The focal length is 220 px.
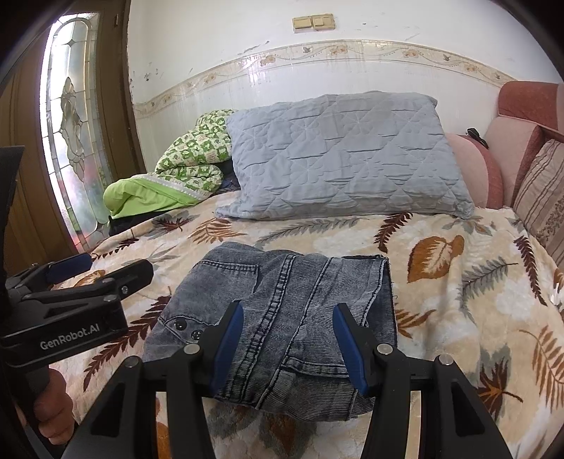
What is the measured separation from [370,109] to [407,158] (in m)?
0.167

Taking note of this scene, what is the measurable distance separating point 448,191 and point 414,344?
15.17 inches

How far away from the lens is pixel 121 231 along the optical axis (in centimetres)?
51.6

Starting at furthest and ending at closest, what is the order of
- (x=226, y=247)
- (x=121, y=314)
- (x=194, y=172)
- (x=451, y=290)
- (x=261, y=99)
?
(x=261, y=99)
(x=194, y=172)
(x=226, y=247)
(x=451, y=290)
(x=121, y=314)

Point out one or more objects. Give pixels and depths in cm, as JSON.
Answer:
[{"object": "pants", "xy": [282, 300], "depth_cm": 22.8}]

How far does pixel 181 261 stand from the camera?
1.300 feet

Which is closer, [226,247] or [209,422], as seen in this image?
[209,422]

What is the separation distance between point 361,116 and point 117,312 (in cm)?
59.1

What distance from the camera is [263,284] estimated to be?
0.238 m

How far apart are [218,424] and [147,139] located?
1371mm

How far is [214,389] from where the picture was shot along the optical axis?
6.3 cm

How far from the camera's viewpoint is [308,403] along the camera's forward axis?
12.8cm

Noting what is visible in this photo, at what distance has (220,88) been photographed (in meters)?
0.771

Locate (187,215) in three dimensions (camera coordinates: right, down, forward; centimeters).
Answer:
(-29.5, -10.1, 59.3)

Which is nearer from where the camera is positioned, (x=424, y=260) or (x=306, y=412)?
(x=306, y=412)

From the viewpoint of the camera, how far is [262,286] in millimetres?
237

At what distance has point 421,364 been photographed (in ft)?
0.217

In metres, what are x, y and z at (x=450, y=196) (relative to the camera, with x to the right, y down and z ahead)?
(0.385, -0.123, 0.390)
